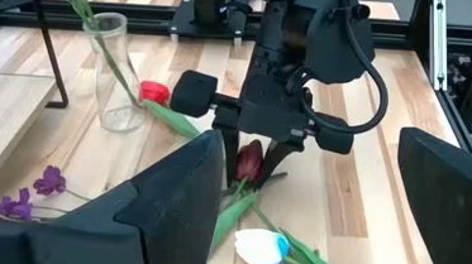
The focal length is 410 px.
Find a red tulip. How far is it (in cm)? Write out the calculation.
Position in the image: (251, 154)
Endpoints: (248, 179), (251, 143)
Apparent size = sqrt((251 - 248)**2 + (179 - 143)**2) = 36 px
Physical size ~ 3.9 cm
Depth = focal length * physical size / apparent size = 410 * 3.9 / 36 = 44.4 cm
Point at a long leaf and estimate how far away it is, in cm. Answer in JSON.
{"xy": [301, 248], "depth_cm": 38.6}
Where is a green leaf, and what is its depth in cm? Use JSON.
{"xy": [230, 215], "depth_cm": 40.8}
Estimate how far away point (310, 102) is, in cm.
37.9
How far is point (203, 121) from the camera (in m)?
0.54
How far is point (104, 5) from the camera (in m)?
0.74
